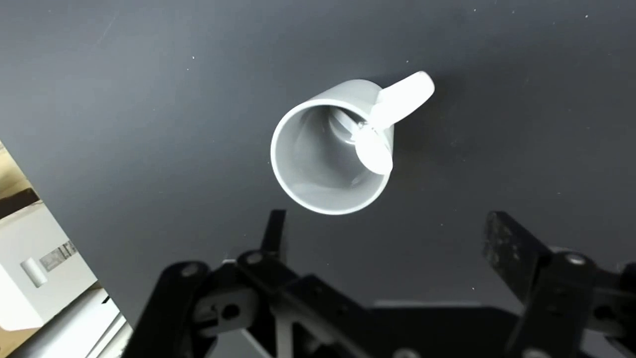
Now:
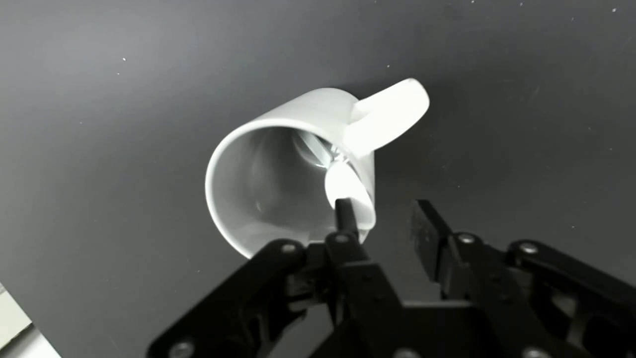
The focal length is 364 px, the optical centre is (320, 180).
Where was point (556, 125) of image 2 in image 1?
[545, 107]
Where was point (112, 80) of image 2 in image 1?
[181, 76]
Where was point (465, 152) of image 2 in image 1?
[470, 131]
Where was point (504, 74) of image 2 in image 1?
[501, 66]
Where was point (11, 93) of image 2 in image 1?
[98, 88]
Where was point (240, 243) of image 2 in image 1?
[296, 196]
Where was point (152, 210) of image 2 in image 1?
[209, 183]
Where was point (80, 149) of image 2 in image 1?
[151, 133]
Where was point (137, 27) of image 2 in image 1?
[204, 33]
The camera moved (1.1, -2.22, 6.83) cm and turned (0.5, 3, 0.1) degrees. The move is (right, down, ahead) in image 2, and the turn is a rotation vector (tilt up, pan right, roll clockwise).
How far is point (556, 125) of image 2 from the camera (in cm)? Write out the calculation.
Same point in image 1: (545, 107)
Lens distortion: small
With the camera's turn undone = (545, 107) rotated by (-0.5, -3, -0.1) degrees = (519, 112)
Parallax in x = 519 − 556 = -37 px
Pixels from centre = 519 − 320 = 199 px
Depth = (focal length × move right − pixels from centre × move ahead) ÷ parallax = (364 × 1.1 − 199 × 6.83) ÷ (-37) = (400.4 − 1359.17) ÷ (-37) = -958.77 ÷ (-37) = 25.9 cm
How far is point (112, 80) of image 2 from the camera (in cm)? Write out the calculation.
Same point in image 1: (181, 76)
Lens distortion: small
With the camera's turn undone = (181, 76) rotated by (-0.5, -3, -0.1) degrees = (159, 77)
Parallax in x = 159 − 112 = 47 px
Pixels from centre = 159 − 320 = -161 px
Depth = (focal length × move right − pixels from centre × move ahead) ÷ parallax = (364 × 1.1 − (-161) × 6.83) ÷ 47 = (400.4 − (-1099.63)) ÷ 47 = 1500.03 ÷ 47 = 31.9 cm
